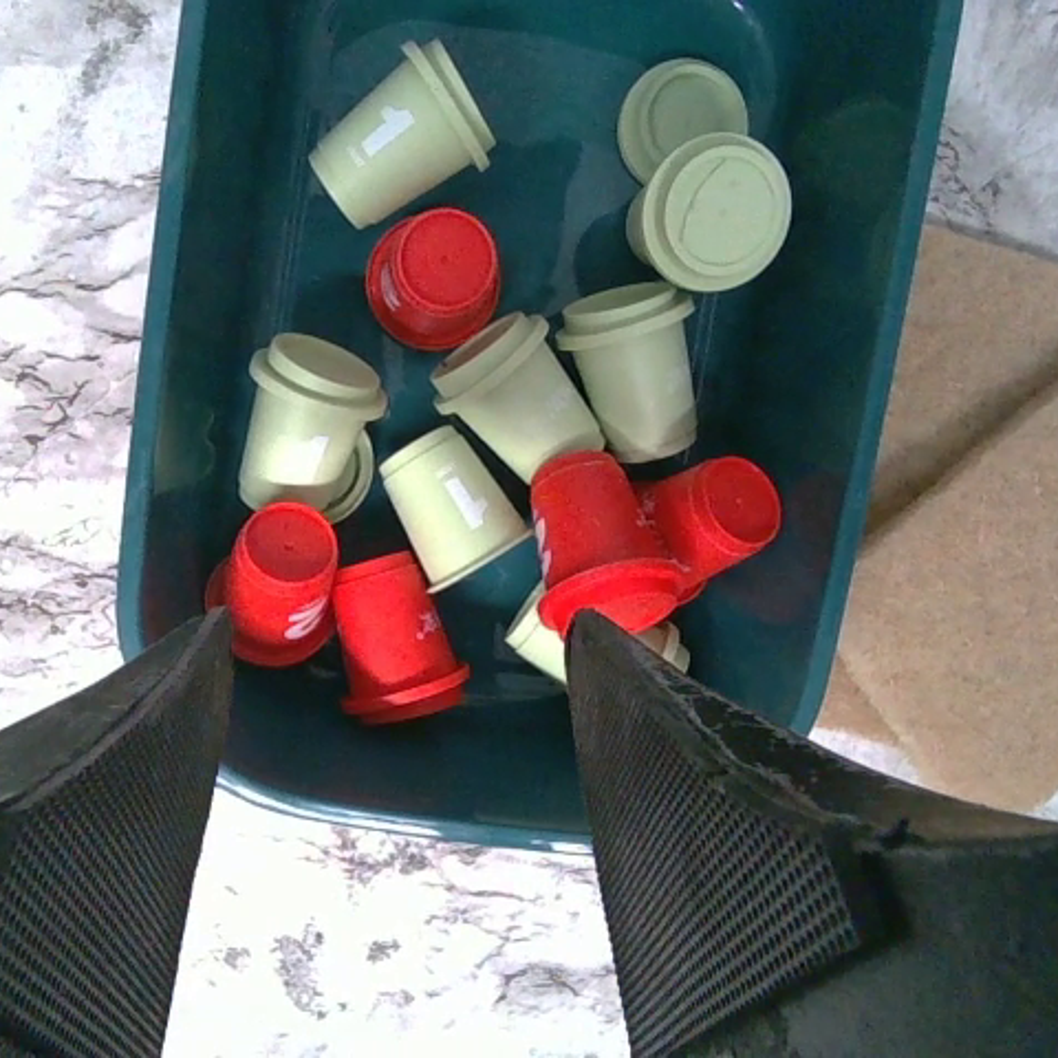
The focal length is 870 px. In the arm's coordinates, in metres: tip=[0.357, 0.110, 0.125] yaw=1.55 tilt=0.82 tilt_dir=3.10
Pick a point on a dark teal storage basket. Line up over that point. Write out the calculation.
Dark teal storage basket: at (840, 78)
Going straight down, the gripper lands at: (388, 584)
Error right in the picture ~ 0.114 m
Error up in the picture ~ 0.127 m
Picture right, in the arm's axes = (cos(yaw), sin(yaw)) = (cos(1.55), sin(1.55)) = (0.021, 1.000)
Picture up, in the arm's axes = (-sin(yaw), cos(yaw)) = (-1.000, 0.021)
Move = error right * picture right + error up * picture up = 0.114 * (0.021, 1.000) + 0.127 * (-1.000, 0.021) = (-0.125, 0.117) m
New position = tip + move = (0.357, 0.110) + (-0.125, 0.117) = (0.232, 0.227) m
Distance to move = sqrt((-0.125)**2 + 0.117**2) = 0.171 m
Lined up already (within 0.02 m)? 0.171 >= 0.02, so no
